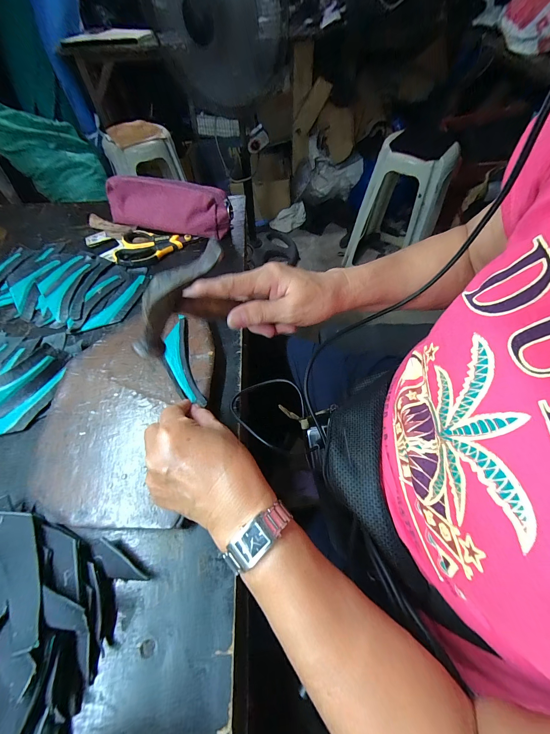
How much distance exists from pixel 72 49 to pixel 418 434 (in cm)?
217.5

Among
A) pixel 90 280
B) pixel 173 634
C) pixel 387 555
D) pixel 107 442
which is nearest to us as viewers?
pixel 173 634

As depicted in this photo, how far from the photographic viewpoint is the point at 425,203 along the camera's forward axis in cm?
113.8

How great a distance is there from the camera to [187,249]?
0.49 m

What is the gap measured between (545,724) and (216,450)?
231 millimetres

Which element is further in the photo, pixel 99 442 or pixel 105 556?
pixel 99 442

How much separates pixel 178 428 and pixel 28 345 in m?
0.31

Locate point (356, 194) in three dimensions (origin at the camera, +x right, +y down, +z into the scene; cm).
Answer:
(46.9, -99.1, 165.2)

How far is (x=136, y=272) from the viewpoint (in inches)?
18.19

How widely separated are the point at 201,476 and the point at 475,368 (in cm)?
20.4

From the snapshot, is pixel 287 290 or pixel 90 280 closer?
pixel 287 290

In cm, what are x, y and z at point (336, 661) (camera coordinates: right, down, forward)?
(3.7, 17.6, 17.2)

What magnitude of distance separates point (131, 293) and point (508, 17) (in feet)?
5.13

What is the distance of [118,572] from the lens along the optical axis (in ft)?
0.80

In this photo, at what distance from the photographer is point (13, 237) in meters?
0.52

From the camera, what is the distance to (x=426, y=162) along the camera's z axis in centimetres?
101.5

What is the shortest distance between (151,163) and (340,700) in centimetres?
153.9

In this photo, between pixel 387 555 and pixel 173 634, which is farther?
pixel 387 555

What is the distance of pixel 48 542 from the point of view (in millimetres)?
248

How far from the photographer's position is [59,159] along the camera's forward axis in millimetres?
1371

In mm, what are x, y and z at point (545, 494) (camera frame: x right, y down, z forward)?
(131, 62, 139)

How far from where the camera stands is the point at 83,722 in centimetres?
20.1

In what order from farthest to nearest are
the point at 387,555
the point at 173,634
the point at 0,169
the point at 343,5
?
the point at 0,169, the point at 343,5, the point at 387,555, the point at 173,634
